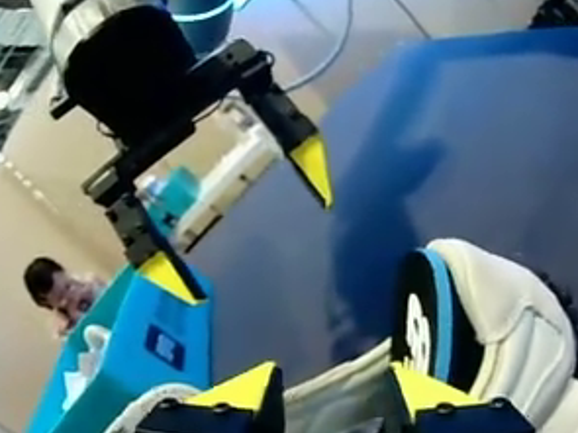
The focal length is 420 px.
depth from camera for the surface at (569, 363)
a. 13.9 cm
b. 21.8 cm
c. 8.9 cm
a
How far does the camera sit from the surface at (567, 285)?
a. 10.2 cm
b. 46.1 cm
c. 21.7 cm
c
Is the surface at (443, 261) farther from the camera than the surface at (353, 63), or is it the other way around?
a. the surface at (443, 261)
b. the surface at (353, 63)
b
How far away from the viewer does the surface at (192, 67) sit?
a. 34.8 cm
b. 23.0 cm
b
